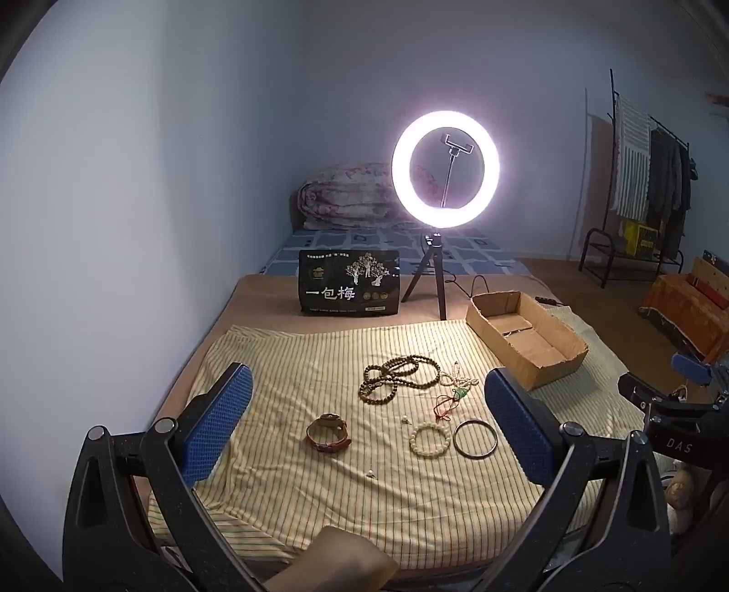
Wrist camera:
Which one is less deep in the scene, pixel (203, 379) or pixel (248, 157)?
pixel (203, 379)
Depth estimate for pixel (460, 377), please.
approximately 46.5 centimetres
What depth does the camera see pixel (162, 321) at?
approximately 41.7 centimetres
